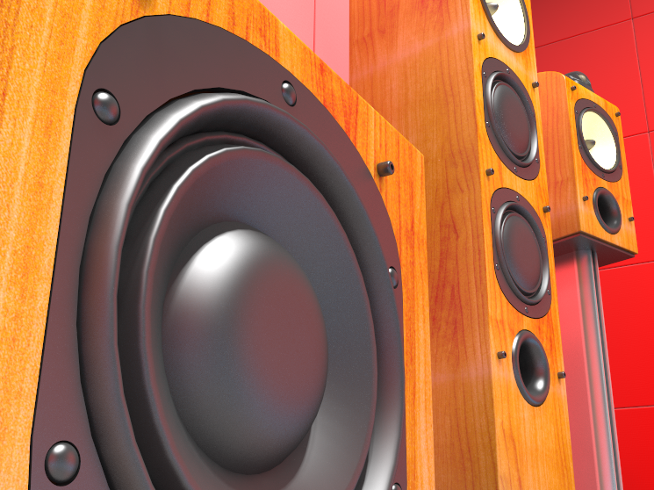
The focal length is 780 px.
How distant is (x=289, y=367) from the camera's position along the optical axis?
0.37m

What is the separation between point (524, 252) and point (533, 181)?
0.48 ft

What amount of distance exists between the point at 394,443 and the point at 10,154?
27 centimetres

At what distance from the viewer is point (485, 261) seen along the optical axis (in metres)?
0.98

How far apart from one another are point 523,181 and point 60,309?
94cm

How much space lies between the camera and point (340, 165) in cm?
45

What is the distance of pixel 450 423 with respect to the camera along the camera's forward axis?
952 mm

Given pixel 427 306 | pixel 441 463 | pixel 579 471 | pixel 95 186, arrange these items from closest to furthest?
pixel 95 186 < pixel 427 306 < pixel 441 463 < pixel 579 471

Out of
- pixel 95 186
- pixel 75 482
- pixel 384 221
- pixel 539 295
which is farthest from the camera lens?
pixel 539 295

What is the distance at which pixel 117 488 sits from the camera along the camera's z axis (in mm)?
277

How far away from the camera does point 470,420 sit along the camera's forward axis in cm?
93

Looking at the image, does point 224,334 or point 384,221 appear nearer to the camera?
point 224,334

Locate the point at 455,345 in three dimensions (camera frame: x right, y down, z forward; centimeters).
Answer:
(16, 13, 98)

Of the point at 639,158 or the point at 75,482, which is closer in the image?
the point at 75,482

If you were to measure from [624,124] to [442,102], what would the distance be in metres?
2.06

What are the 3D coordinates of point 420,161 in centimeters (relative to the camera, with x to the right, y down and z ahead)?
(7, -6, 58)

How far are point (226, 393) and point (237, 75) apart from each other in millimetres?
156

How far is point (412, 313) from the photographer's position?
0.52 m

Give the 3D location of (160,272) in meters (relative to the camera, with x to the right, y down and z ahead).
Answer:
(-0.07, 0.01, 0.32)

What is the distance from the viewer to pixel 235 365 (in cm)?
34

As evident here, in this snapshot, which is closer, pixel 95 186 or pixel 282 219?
pixel 95 186

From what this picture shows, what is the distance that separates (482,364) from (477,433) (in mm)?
83

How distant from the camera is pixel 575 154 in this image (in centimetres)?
155
